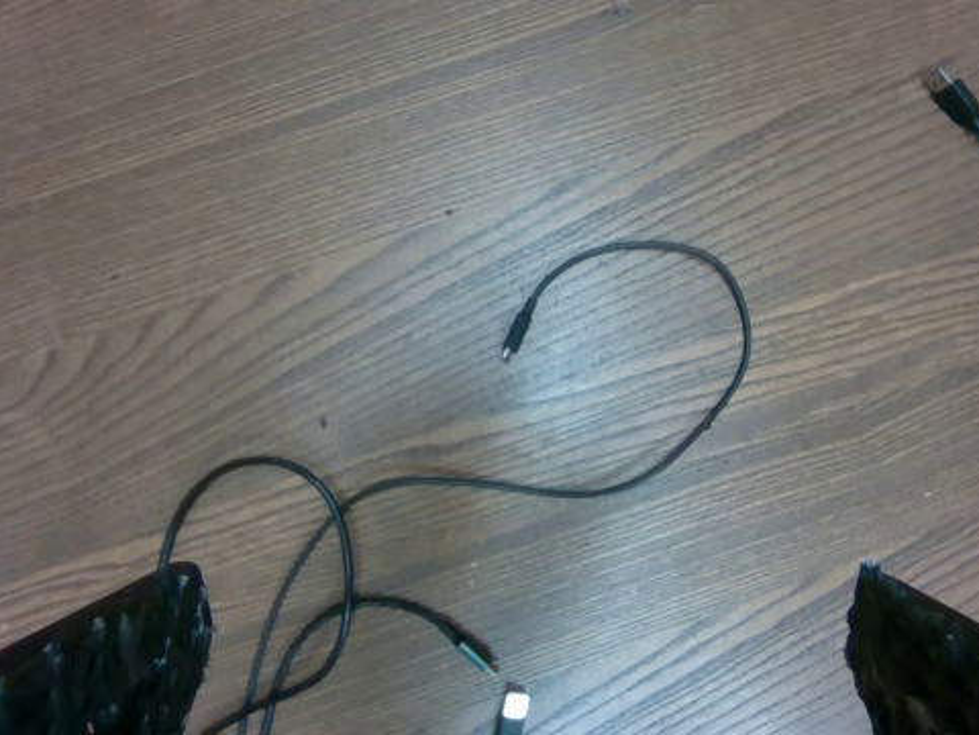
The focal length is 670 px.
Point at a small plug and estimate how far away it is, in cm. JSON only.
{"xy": [951, 92], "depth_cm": 42.9}
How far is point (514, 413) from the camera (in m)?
0.404
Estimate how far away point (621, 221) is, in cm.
41.4
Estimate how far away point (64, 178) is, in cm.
39.6
